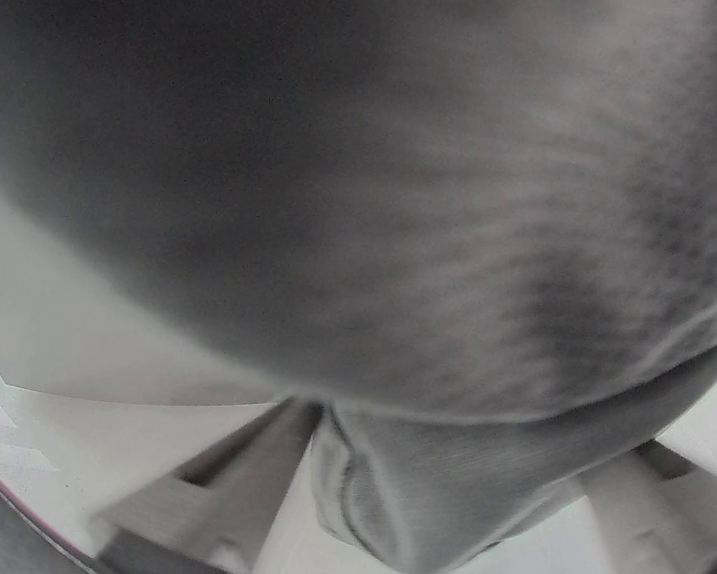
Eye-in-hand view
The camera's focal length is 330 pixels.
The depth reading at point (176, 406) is 34.6 cm.
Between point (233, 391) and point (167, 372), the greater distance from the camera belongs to point (233, 391).
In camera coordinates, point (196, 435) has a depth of 34.2 cm.
